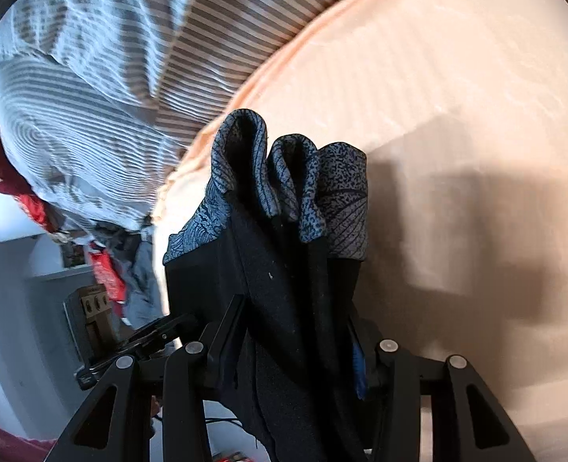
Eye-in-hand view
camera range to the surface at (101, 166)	42 centimeters.
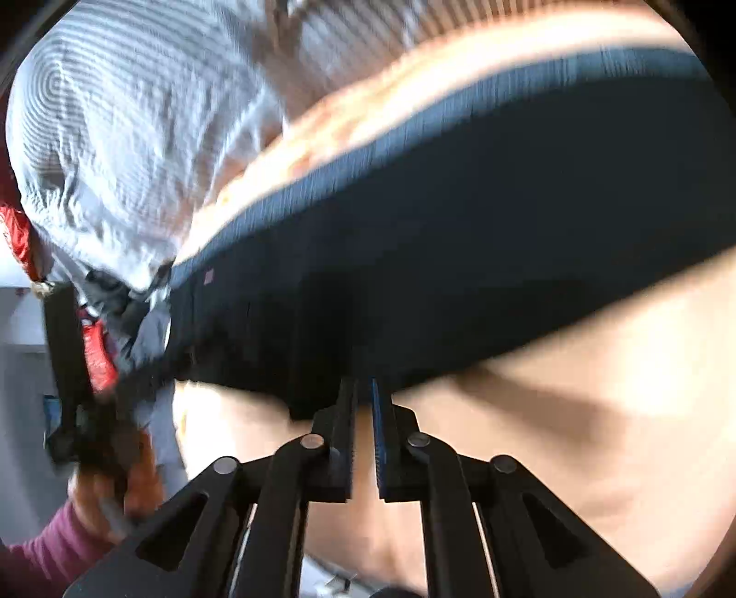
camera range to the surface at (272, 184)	29 centimeters.
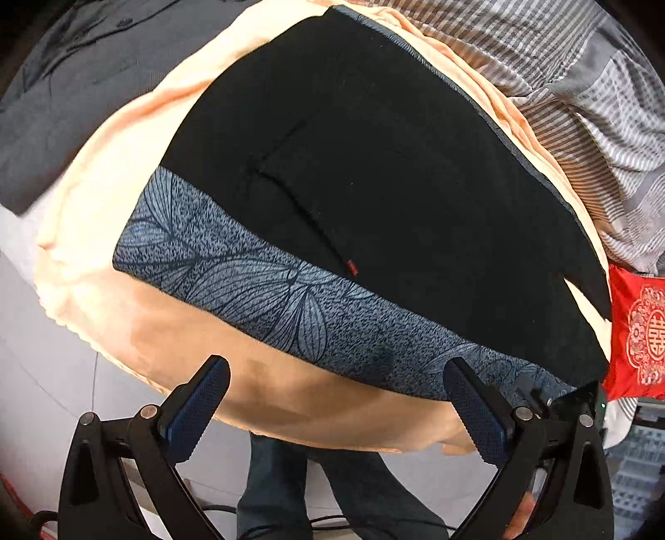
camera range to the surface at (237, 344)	14 centimeters.
